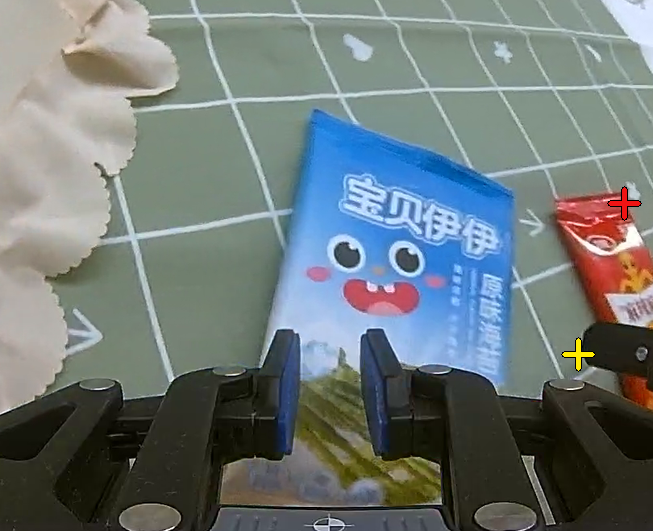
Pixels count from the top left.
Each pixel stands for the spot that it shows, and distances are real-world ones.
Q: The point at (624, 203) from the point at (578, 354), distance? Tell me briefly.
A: 104 millimetres
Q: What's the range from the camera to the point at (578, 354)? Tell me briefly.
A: Maybe 249 millimetres.
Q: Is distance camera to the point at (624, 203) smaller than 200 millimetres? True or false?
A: false
